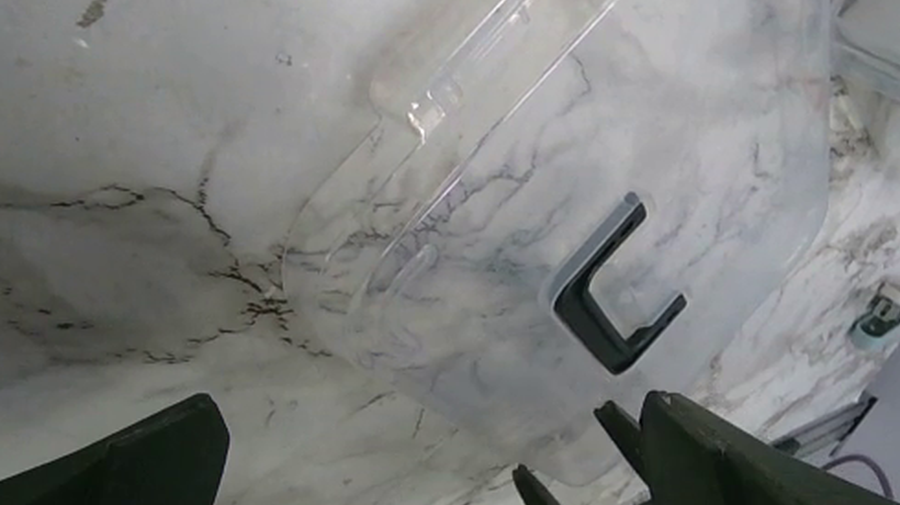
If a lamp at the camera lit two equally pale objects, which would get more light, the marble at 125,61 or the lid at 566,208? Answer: the marble
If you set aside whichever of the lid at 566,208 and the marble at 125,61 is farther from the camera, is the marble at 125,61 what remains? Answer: yes
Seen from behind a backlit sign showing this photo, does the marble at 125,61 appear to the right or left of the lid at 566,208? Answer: right
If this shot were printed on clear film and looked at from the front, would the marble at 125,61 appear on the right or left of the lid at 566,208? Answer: left
